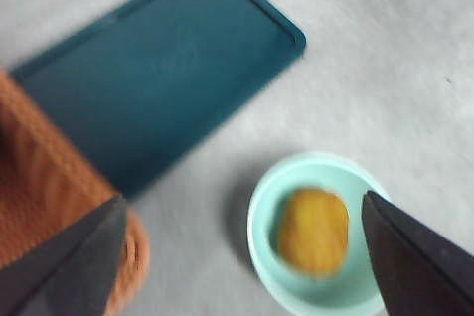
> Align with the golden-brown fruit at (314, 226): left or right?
right
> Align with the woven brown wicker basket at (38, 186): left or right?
left
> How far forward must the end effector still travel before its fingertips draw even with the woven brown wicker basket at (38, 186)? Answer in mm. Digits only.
194
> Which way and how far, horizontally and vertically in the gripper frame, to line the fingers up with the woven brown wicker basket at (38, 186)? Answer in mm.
159 to the left, 112 down
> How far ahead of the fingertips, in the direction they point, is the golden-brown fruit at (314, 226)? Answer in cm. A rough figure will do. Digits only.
19
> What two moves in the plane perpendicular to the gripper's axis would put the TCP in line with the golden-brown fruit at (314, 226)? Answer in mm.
52 to the right, 143 down
